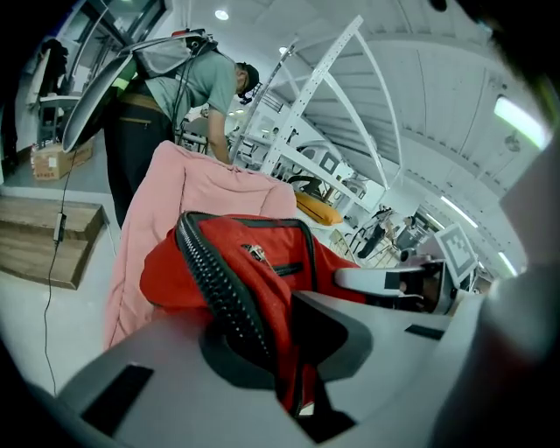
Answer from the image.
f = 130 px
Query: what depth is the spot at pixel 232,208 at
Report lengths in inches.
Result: about 20.6 in
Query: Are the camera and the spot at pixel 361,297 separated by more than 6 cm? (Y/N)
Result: Y
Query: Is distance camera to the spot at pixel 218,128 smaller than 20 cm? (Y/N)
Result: N
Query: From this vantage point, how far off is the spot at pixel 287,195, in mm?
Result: about 628 mm
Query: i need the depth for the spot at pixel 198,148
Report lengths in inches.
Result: about 78.2 in
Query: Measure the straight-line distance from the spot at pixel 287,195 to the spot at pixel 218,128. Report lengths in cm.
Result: about 50.5 cm
